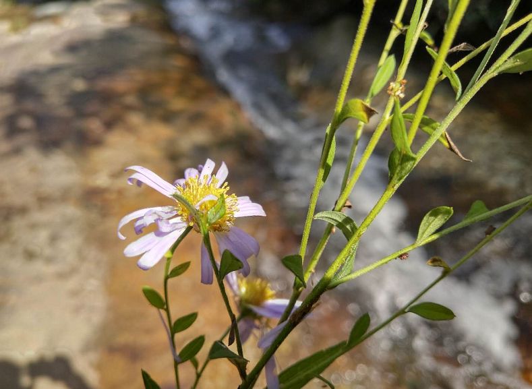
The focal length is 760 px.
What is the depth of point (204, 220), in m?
0.148
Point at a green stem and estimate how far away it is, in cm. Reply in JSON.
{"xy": [430, 239], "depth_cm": 14.2}
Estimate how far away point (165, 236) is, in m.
0.162
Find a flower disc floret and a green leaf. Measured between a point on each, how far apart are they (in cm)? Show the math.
Flower disc floret: pixel (206, 201), depth ≈ 16.9 cm
Green leaf: pixel (431, 128), depth ≈ 14.8 cm
Offset in the image plane ≈ 4.8 cm
Depth offset = 16.9 - 14.8 = 2.1 cm
Straight-line distance = sqrt(offset in the image plane^2 + depth offset^2) = sqrt(4.8^2 + 2.1^2) = 5.2 cm
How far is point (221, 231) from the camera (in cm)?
16.7
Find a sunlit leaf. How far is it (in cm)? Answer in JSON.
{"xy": [309, 367], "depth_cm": 15.8}
